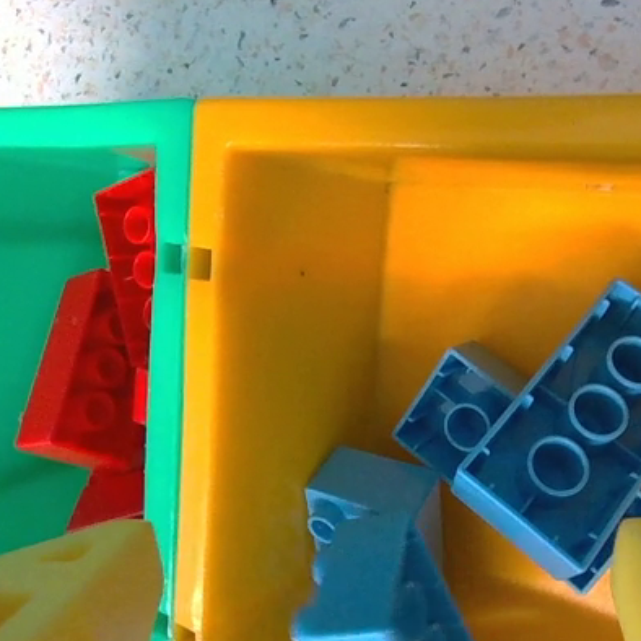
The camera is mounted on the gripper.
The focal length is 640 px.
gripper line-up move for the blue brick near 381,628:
0.000 metres left, then 0.041 metres down.
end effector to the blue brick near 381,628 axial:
0.018 metres.
